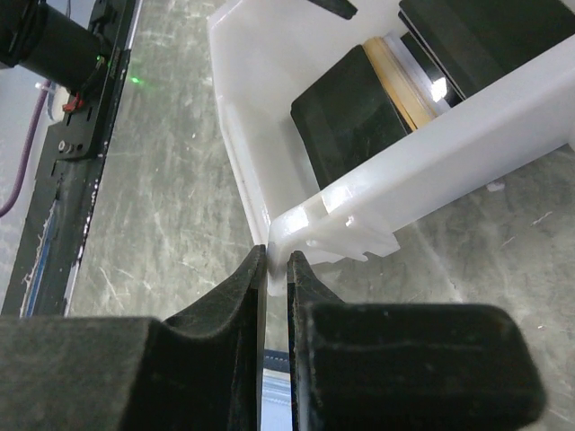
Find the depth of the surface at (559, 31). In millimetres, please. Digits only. 141
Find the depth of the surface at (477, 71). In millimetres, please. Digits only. 149
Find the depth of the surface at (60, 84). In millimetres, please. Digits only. 349
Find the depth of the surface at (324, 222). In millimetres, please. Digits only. 113
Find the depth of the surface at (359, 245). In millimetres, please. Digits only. 144
